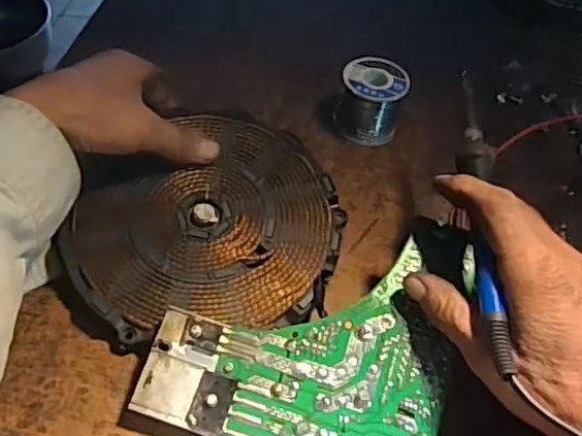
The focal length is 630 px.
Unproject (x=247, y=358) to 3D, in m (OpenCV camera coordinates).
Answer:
(-0.025, 0.079, 0.358)

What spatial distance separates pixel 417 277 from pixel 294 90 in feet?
0.842

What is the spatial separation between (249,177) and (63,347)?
0.539 ft

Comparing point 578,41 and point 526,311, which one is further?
point 578,41

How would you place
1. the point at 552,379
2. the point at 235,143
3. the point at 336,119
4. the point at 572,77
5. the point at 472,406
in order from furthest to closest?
the point at 572,77
the point at 336,119
the point at 235,143
the point at 472,406
the point at 552,379

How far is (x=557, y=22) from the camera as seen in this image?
0.662 meters

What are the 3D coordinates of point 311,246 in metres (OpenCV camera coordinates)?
(0.013, 0.019, 0.420)

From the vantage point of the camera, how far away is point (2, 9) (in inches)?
68.86

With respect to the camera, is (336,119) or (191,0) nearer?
(336,119)

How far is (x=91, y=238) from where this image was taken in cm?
40.6

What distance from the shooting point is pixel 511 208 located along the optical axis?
33.1 cm

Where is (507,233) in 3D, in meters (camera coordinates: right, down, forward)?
(0.110, 0.008, 0.323)

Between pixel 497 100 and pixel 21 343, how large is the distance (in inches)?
17.33

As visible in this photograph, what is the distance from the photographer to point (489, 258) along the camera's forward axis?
334 mm

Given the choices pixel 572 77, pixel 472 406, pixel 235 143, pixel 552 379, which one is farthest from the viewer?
pixel 572 77

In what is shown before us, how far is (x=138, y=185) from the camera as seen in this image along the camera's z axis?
43.1cm

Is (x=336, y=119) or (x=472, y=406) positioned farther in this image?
(x=336, y=119)

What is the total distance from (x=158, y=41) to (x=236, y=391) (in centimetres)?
33.7

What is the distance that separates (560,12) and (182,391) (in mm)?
561

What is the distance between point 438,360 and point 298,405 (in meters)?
0.084

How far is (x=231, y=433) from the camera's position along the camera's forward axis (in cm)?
34.4

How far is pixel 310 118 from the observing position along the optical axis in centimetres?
53.6

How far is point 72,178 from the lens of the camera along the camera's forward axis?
370 millimetres
